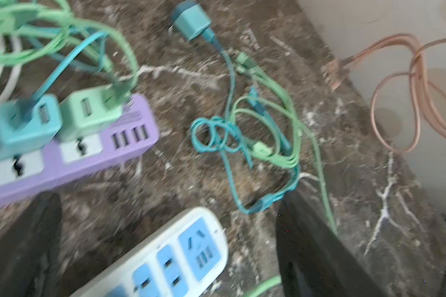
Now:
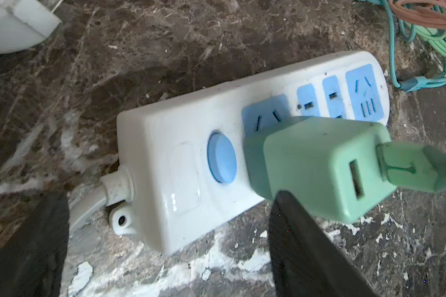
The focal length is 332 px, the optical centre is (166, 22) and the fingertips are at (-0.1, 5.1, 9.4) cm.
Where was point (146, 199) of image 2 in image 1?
out of view
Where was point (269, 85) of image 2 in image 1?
[105, 283]
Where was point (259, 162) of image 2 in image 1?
out of view
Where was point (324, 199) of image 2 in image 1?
out of view
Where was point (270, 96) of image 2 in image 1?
[106, 293]
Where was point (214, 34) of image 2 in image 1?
[69, 246]
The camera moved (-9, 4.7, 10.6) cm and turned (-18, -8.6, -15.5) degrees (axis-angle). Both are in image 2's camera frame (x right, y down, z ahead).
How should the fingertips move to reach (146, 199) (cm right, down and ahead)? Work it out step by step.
Match in image 1: out of view, so can't triangulate
Depth by eye ≈ 12.9 cm
Right of the camera ≈ -0.8 cm
Down from the camera ≈ 6.4 cm
Offset = (right, down, depth) - fingertips = (-0.8, 6.4, 12.9) - (-0.1, 5.1, 9.4) = (-0.7, 1.3, 3.5) cm
Would closing now pinch that exact spot? no
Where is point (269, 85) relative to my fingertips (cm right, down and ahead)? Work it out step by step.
Match in image 1: (105, 283)
Lens distortion: small
Without the rotation = (105, 283) rotated by (18, 8.6, 15.5) degrees = (118, 127)
Shift in x = 118 - 269 = -151 px
Pixels from centre = 118 - 166 = -48 px
Depth = (focal length × move right - pixels from centre × move ahead) / shift = (332 × (-9) - (-48) × 10.6) / (-151) = (-2988 - (-508.8)) / (-151) = -2479.2 / (-151) = 16.4 cm
Right of the camera ≈ 5.1 cm
Down from the camera ≈ 2.9 cm
Offset = (right, down, depth) - fingertips = (5.1, 2.9, 16.4) - (-0.1, 5.1, 9.4) = (5.2, -2.2, 7.0) cm
Would closing now pinch that exact spot? no
